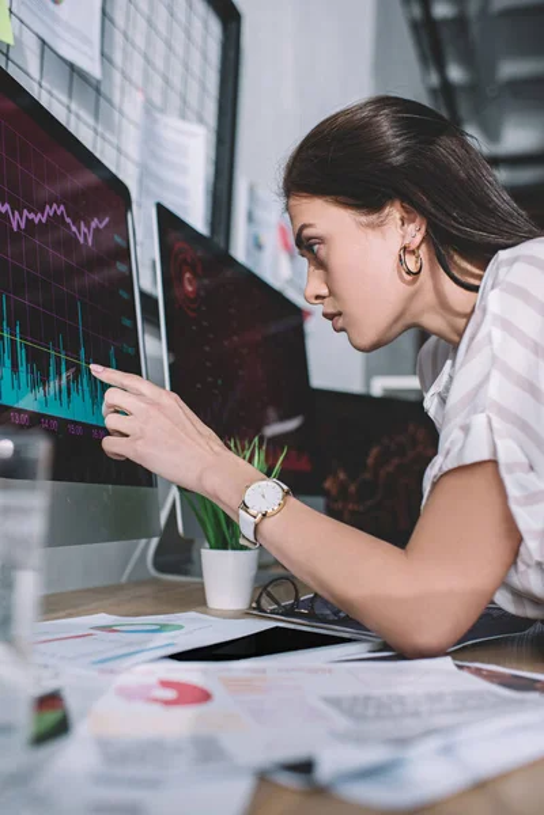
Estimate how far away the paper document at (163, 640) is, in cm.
64.5
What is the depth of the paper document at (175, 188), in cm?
146.3
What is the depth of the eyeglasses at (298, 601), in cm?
83.0
